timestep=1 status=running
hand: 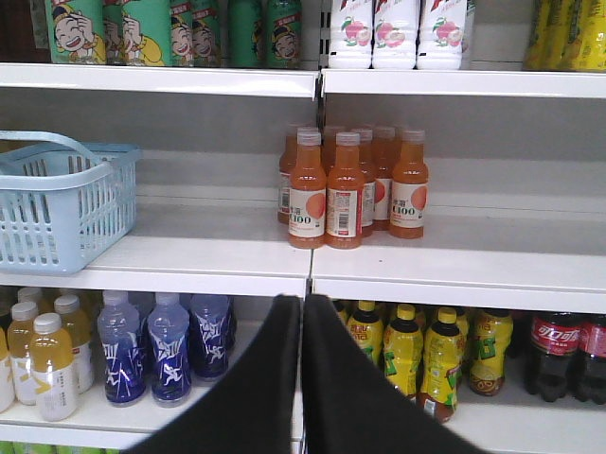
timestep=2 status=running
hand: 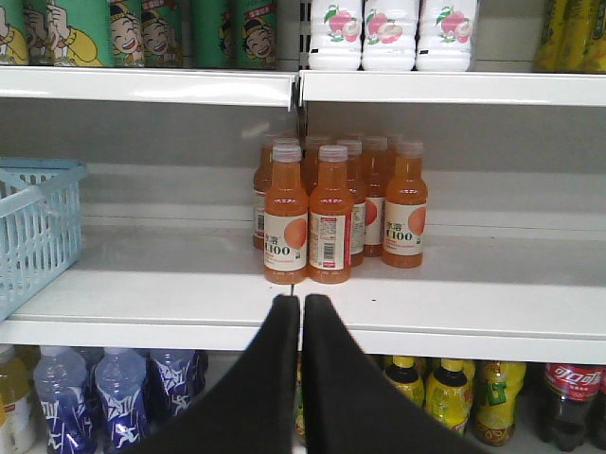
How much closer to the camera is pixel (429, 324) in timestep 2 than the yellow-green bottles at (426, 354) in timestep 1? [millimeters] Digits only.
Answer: 229
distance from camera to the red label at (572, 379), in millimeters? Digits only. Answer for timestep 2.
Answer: 728
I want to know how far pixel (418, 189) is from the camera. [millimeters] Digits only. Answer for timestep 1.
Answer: 830
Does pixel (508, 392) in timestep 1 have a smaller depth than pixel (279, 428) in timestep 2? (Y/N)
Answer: N
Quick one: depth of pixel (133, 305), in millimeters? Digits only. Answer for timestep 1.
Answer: 837
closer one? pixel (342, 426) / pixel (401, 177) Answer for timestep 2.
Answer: pixel (342, 426)
